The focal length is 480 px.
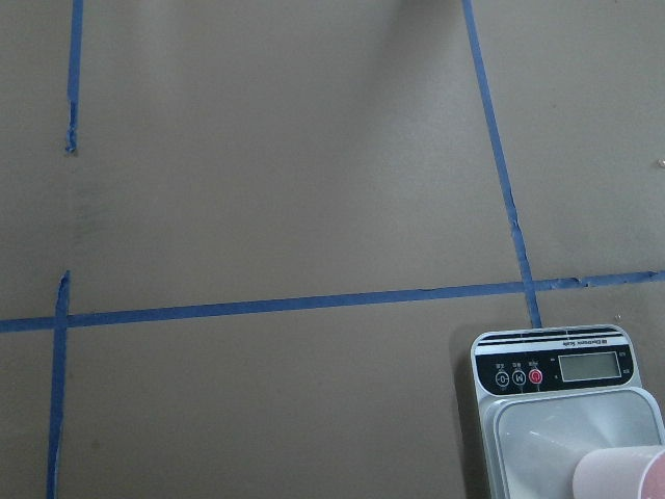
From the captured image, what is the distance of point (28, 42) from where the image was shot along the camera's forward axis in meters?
0.447

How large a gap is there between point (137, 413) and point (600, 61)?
575 millimetres

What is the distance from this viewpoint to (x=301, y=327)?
40.7 centimetres

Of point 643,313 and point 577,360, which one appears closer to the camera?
point 577,360

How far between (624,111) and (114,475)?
1.936ft

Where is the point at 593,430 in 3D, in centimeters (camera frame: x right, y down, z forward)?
(20.7, 14.2, 38.3)

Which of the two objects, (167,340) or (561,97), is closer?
(167,340)

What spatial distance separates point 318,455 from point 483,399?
14.0cm

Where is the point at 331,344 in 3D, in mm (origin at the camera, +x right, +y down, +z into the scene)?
(-1, 78, 407)

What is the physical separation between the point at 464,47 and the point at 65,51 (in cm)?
39.4

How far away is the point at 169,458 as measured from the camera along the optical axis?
36.8 centimetres

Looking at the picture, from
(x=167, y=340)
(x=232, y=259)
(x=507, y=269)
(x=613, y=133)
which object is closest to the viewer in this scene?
(x=167, y=340)

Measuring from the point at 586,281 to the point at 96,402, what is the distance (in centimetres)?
43.7

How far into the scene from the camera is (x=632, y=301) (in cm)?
45.3

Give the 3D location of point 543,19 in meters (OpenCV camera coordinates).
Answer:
(0.233, -0.258, 0.533)

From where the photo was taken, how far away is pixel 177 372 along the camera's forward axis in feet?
1.264

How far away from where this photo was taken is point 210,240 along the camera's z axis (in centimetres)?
41.8

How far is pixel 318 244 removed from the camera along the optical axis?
429mm

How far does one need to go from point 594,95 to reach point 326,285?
1.175 feet

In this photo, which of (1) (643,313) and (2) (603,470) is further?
(1) (643,313)

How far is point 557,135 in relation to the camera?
0.493 m

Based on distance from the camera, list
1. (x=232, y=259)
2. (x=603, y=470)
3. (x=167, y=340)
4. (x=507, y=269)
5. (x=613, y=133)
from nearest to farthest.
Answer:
1. (x=603, y=470)
2. (x=167, y=340)
3. (x=232, y=259)
4. (x=507, y=269)
5. (x=613, y=133)

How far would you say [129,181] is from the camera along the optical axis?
42.3 cm
